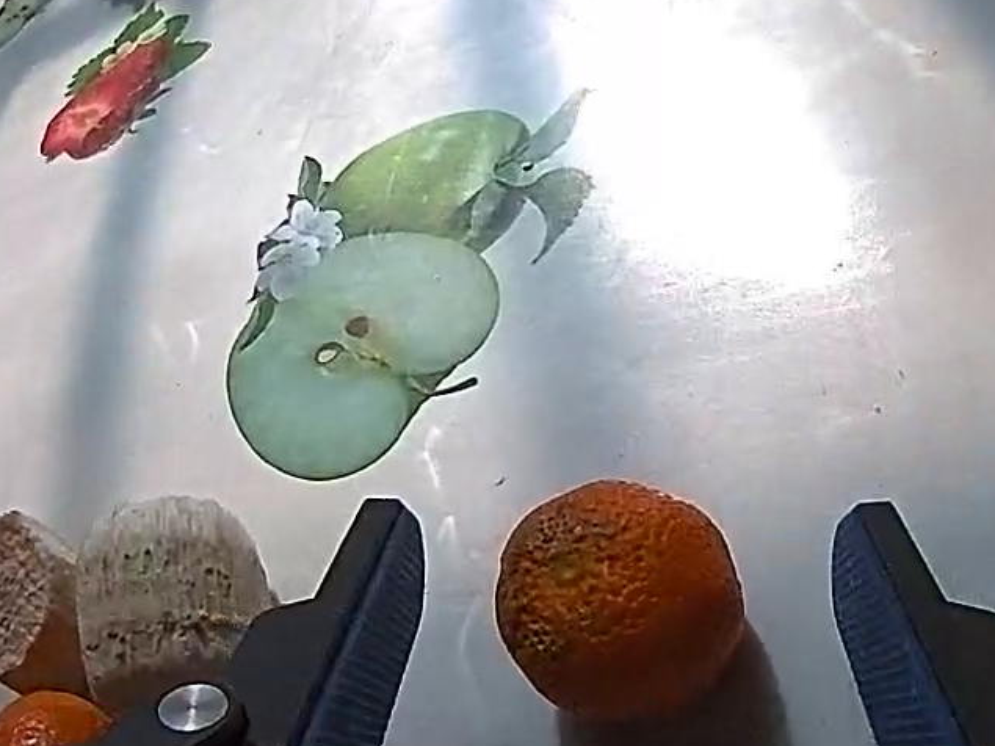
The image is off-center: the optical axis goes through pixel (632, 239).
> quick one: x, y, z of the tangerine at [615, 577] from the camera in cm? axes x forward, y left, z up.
10.8, 0.1, -3.6
